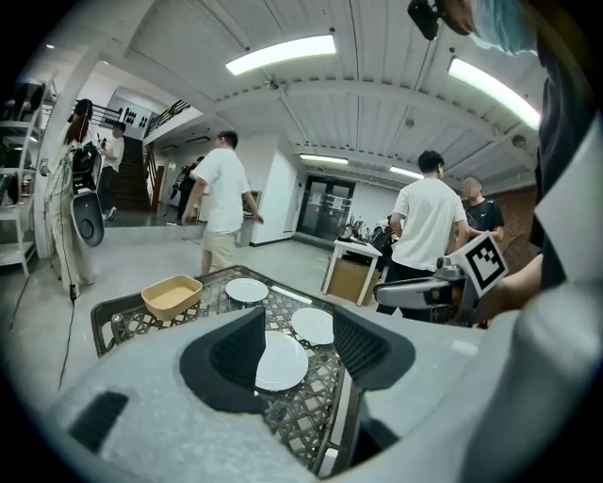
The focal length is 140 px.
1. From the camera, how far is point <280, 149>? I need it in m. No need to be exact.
around 3.17 meters
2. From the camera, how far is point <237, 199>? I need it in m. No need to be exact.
around 1.10 meters
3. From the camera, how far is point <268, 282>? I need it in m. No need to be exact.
around 0.61 meters
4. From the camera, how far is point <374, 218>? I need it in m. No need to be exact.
around 4.64 meters
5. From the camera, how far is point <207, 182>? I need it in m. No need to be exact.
around 0.86 meters
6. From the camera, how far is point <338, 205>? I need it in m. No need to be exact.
around 4.97 meters
